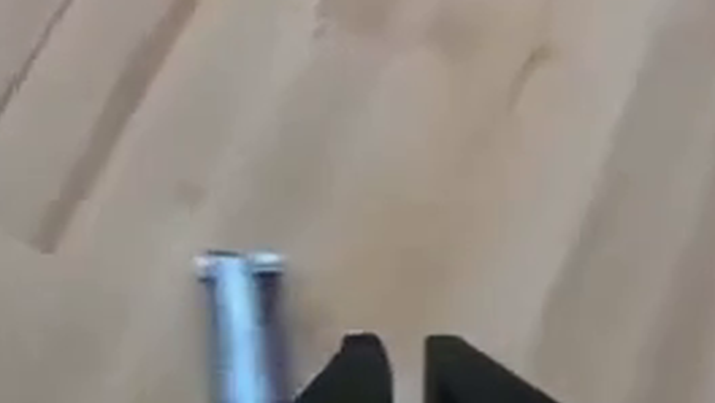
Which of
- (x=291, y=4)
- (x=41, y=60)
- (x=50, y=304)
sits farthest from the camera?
(x=291, y=4)

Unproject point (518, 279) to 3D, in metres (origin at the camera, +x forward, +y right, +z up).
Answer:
(0.350, 0.064, -0.031)

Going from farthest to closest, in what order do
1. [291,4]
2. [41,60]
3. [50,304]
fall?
[291,4] → [41,60] → [50,304]

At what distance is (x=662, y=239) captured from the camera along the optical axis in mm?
366

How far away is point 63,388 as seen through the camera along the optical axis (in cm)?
30.7

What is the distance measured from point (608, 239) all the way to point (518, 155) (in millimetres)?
50

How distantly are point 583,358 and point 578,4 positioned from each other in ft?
0.504

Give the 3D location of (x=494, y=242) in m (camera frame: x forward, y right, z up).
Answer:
(0.352, 0.054, -0.016)

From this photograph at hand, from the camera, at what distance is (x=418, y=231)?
0.347m

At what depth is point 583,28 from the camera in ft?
1.262

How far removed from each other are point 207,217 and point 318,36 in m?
0.089

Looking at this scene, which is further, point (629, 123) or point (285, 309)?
point (629, 123)

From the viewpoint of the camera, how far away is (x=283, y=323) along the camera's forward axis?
328 mm

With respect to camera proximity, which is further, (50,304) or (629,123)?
(629,123)

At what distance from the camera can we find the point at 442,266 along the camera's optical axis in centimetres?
34.5

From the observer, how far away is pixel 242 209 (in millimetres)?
336

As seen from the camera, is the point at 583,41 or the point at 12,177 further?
the point at 583,41

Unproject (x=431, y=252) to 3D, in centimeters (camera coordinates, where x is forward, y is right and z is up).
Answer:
(34.6, 2.9, -2.0)

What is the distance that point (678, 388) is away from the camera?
0.351 m

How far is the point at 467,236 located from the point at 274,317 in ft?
0.273

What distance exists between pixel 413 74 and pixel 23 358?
7.37 inches

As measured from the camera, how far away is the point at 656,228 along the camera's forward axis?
0.367m

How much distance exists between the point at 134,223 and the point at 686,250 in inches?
8.81
